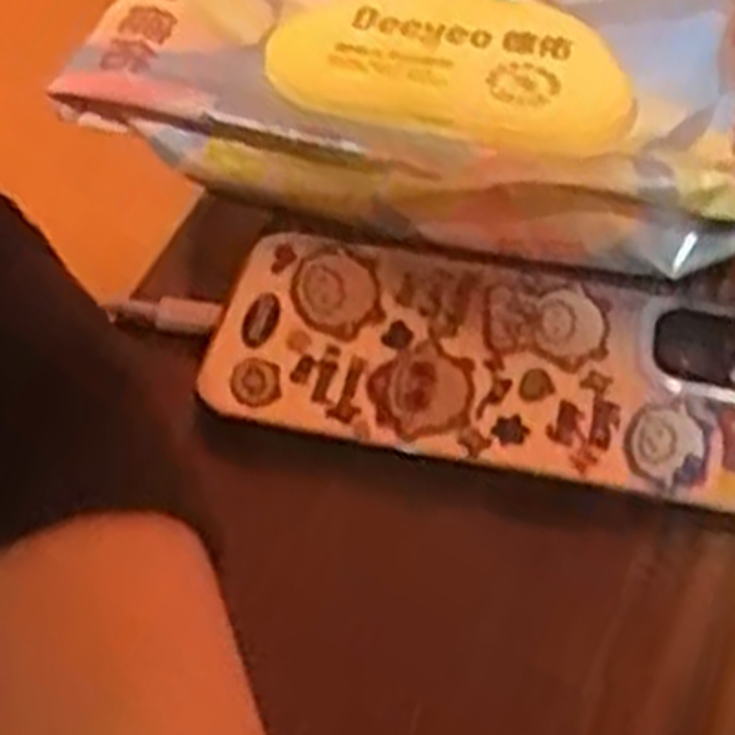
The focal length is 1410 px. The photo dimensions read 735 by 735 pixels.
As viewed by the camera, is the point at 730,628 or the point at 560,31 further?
the point at 560,31

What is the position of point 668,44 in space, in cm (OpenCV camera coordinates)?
(9.5, -10.2, 43.6)

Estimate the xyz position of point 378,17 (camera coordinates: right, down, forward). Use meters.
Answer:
(0.004, -0.114, 0.453)

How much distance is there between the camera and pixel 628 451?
1.165 ft

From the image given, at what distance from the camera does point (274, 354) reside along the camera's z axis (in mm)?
376

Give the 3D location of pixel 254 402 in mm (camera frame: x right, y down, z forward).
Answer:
(-29, 9, 362)

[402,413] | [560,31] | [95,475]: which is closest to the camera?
[95,475]

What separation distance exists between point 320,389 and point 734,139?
0.14 metres

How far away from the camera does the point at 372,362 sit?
1.227 ft

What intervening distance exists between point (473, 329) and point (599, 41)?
12.2 centimetres

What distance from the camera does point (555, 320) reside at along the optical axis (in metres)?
0.39

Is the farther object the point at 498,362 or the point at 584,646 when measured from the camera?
the point at 498,362

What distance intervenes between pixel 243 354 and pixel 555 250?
100 millimetres

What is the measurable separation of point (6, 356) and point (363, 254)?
126 mm

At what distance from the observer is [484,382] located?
37.2 centimetres

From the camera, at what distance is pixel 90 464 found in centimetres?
30.7

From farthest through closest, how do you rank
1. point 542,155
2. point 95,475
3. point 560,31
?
point 560,31, point 542,155, point 95,475

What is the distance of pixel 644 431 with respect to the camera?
36.2 centimetres

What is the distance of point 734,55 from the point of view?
0.43 metres

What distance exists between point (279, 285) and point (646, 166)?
10.8 centimetres

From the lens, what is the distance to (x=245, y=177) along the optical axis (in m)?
0.41

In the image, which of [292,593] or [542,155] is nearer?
[292,593]

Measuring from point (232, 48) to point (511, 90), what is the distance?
8.7cm
